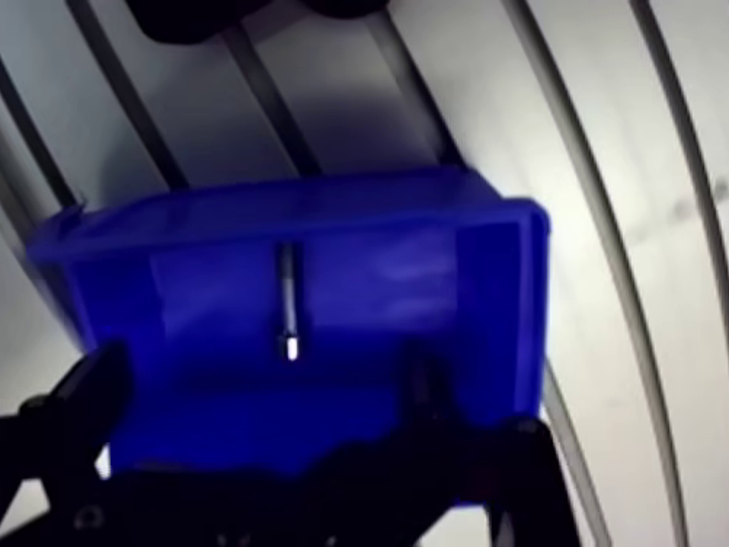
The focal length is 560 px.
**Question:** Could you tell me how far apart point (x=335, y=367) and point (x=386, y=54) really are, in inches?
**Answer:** 5.2 in

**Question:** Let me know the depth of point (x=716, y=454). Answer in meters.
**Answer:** 0.259 m or so.

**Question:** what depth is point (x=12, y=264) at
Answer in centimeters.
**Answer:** I'd say 21.7 cm.

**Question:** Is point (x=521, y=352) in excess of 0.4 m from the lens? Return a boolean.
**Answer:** false

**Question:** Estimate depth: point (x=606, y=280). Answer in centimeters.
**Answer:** 22.5 cm.

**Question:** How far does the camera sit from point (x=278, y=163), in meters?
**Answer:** I'd estimate 0.211 m.

